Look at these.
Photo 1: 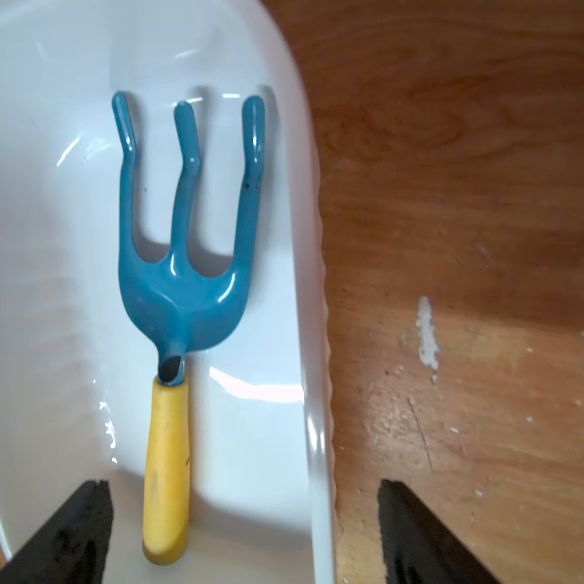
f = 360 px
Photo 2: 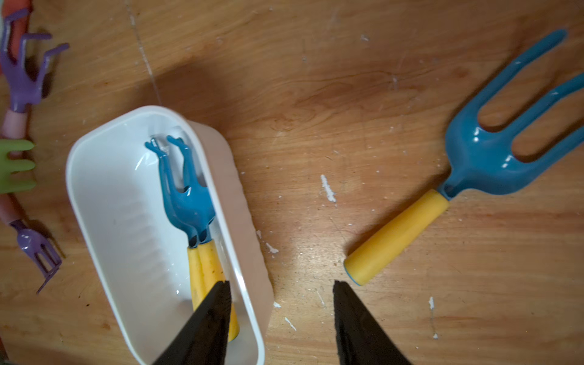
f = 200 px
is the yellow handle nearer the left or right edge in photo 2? right
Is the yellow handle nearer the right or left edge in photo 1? left
